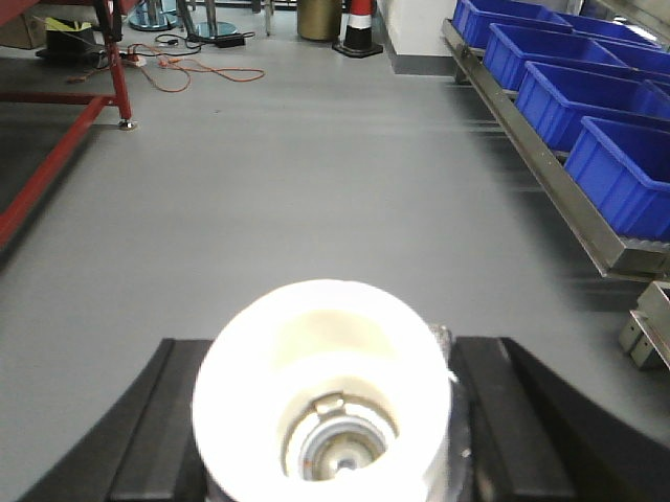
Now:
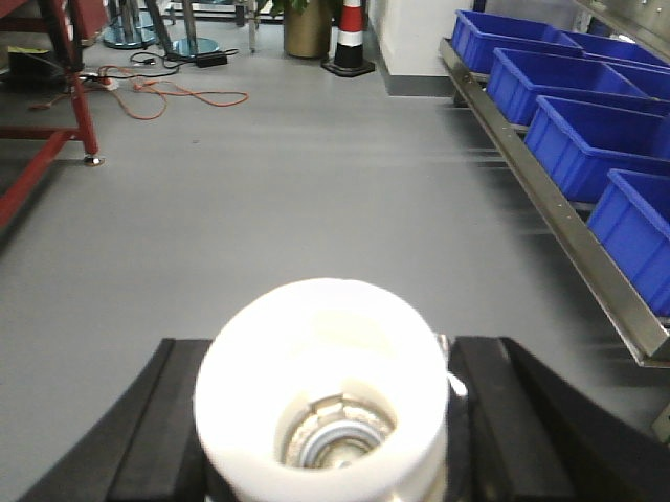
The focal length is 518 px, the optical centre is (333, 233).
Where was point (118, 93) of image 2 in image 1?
[146, 69]
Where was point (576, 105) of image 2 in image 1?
[561, 70]
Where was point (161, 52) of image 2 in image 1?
[184, 34]
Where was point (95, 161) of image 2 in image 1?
[129, 126]
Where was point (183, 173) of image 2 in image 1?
[208, 137]
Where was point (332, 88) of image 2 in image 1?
[342, 67]
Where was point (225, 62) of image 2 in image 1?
[243, 43]
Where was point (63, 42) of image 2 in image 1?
[106, 14]
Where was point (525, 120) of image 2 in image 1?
[515, 86]
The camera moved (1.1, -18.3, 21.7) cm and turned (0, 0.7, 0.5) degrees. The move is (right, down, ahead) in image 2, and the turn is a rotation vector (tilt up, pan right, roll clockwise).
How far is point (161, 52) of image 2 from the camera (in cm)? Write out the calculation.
Same point in image 1: (184, 34)
Lens distortion: small
With the camera's turn undone = (184, 34) rotated by (0, -0.7, -0.5) degrees = (175, 35)
Parallax in y = 35 - 52 = -17 px
Pixels from centre = 35 - 233 = -198 px
Depth = (focal length · move down - pixels from centre · move ahead) / parallax = (518 · (-18.3) - (-198) · 21.7) / (-17) = (-9479.4 - (-4296.6)) / (-17) = -5182.8 / (-17) = 304.9 cm
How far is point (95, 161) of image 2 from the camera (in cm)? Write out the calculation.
Same point in image 1: (129, 126)
Lens distortion: small
With the camera's turn undone = (129, 126) rotated by (0, -0.7, -0.5) degrees = (121, 127)
Parallax in y = 127 - 161 = -34 px
Pixels from centre = 127 - 233 = -106 px
Depth = (focal length · move down - pixels from centre · move ahead) / parallax = (518 · (-18.3) - (-106) · 21.7) / (-34) = (-9479.4 - (-2300.2)) / (-34) = -7179.2 / (-34) = 211.2 cm
